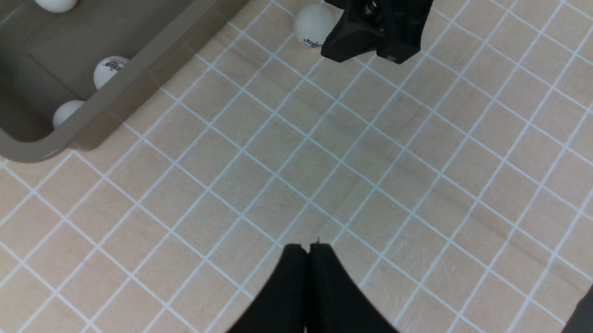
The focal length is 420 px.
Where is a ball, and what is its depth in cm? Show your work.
Pixel: (112, 64)
Endpoints: (94, 80), (120, 56)
Apparent span = sqrt((120 - 94)^2 + (80 - 56)^2) = 35 px
Physical span ≈ 2.9 cm
Distance from the camera = focal length * physical span / apparent span = 420 * 2.9 / 35 = 34.8 cm
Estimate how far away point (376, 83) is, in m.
0.401
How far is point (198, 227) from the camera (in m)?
0.357
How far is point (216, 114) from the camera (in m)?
0.385
